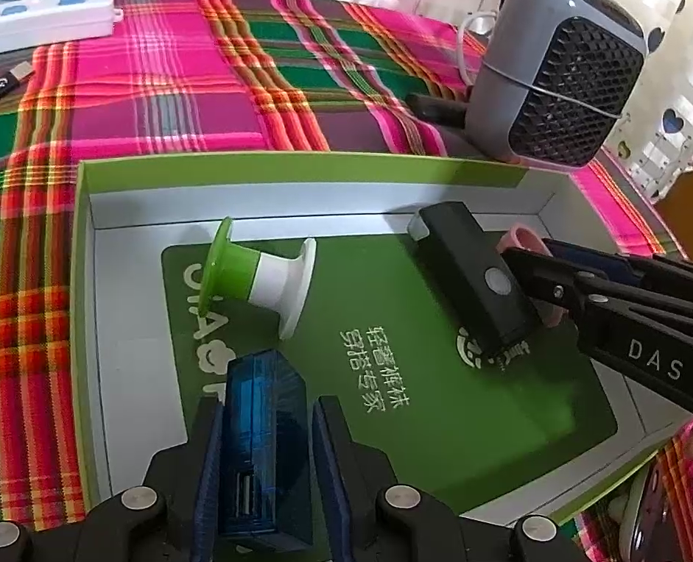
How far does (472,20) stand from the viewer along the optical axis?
46.2 centimetres

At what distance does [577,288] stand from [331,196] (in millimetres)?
104

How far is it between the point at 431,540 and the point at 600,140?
301mm

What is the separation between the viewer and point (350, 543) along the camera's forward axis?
0.07m

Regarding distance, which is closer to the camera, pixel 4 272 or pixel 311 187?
pixel 4 272

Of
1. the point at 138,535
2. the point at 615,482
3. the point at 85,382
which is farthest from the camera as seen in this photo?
the point at 615,482

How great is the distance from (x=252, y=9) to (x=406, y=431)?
0.34 metres

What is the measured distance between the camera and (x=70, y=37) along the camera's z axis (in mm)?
228

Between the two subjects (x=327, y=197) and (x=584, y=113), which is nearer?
(x=327, y=197)

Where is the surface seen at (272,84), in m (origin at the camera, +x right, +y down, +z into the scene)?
(-0.041, -0.118, 0.252)

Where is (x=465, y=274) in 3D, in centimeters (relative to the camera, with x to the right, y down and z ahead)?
(4.6, -0.3, 17.0)

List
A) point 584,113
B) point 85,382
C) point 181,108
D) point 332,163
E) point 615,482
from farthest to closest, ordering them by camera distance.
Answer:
1. point 584,113
2. point 181,108
3. point 332,163
4. point 615,482
5. point 85,382

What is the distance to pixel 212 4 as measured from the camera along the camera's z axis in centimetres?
31.4

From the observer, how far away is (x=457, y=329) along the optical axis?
0.18 meters

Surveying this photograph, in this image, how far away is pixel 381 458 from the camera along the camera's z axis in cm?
9.2

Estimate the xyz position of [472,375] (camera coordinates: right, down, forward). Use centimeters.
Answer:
(5.0, 3.6, 17.1)

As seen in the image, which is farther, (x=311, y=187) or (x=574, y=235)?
(x=574, y=235)

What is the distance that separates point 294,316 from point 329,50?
0.26m

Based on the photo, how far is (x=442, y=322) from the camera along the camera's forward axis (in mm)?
181

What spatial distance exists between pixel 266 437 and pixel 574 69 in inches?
9.86

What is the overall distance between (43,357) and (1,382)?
1.7 cm

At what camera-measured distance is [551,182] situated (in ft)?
0.76

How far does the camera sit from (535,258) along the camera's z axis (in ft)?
0.60
